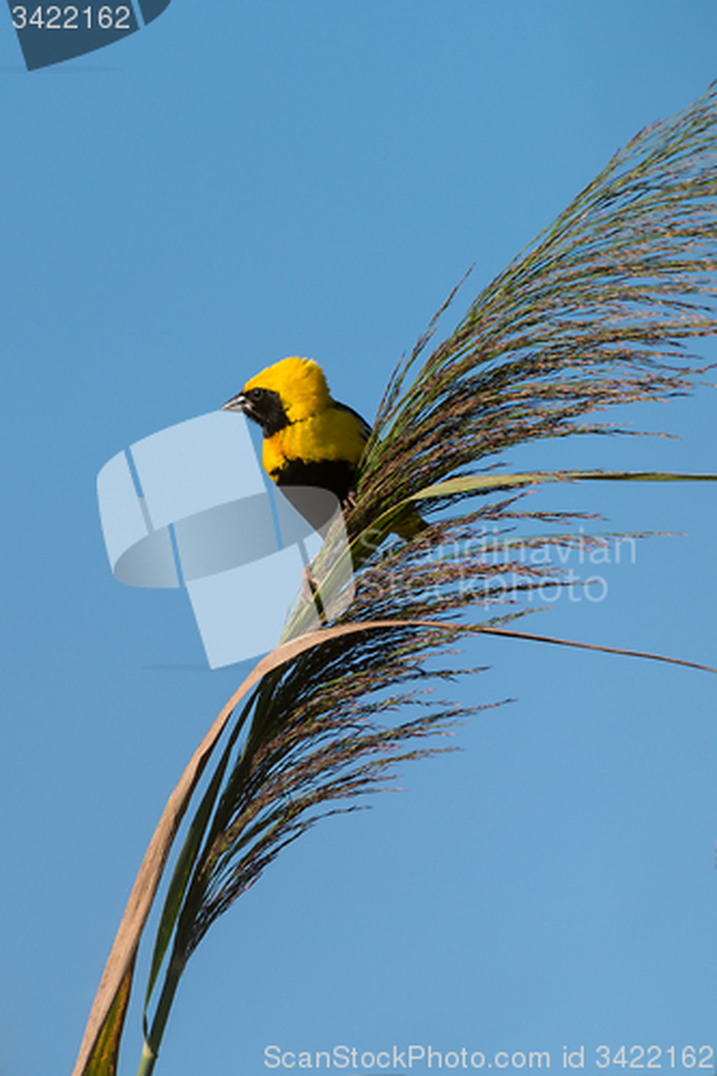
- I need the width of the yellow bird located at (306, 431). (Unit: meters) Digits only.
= 0.046
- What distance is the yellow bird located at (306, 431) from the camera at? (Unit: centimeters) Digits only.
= 59.3
